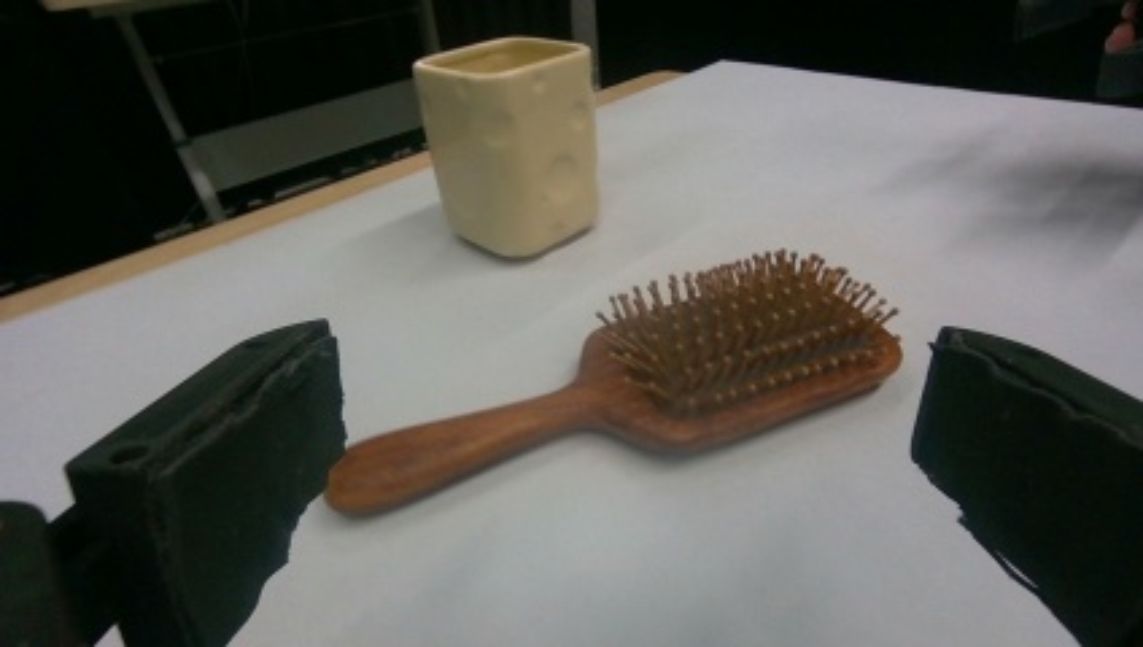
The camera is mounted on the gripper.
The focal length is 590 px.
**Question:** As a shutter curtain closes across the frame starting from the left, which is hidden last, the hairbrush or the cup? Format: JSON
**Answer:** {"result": "the hairbrush"}

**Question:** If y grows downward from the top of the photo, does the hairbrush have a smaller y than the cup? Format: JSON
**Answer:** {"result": "no"}

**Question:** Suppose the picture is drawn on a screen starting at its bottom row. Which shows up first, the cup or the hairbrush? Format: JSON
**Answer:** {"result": "the hairbrush"}

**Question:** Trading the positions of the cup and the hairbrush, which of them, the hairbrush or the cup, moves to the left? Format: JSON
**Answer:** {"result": "the hairbrush"}

